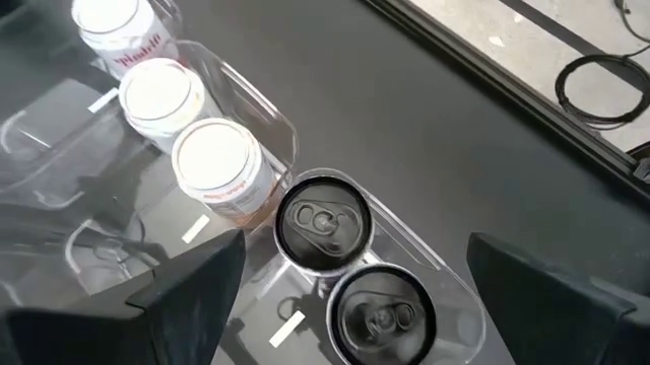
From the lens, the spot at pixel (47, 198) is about 14.3 in away.
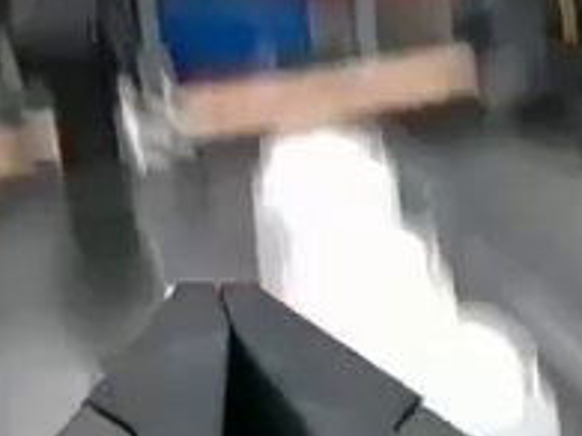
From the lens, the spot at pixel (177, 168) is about 31.6 in away.
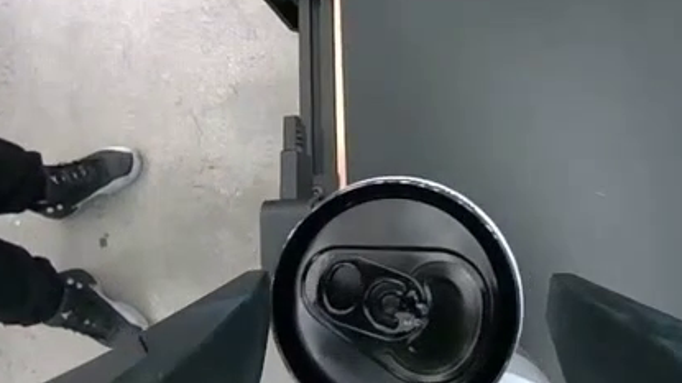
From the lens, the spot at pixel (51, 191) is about 47.0 in away.
